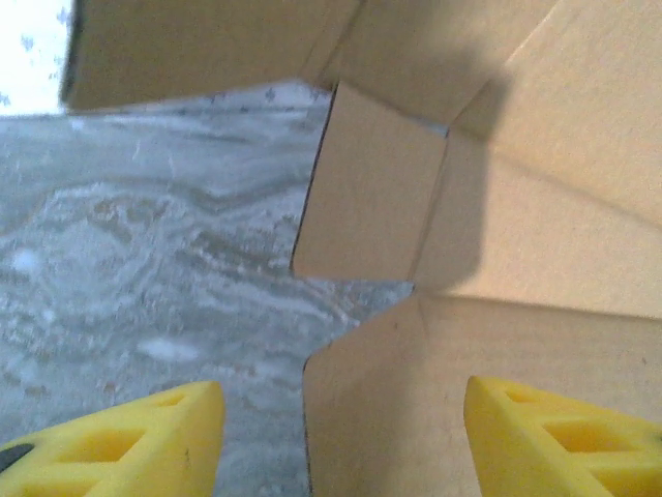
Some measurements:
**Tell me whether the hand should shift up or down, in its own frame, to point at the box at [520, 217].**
For pointing at the box at [520, 217], the required vertical shift in the gripper's own frame is up.

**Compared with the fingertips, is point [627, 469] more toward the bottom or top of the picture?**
Point [627, 469] is nearer the bottom of the picture than the fingertips.

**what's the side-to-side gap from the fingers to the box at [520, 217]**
The lateral shift required before the jaws line up with the box at [520, 217] is 6.2 centimeters right.

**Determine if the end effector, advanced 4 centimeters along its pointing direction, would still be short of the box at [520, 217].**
Yep.

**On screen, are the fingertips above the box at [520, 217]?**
Nope.

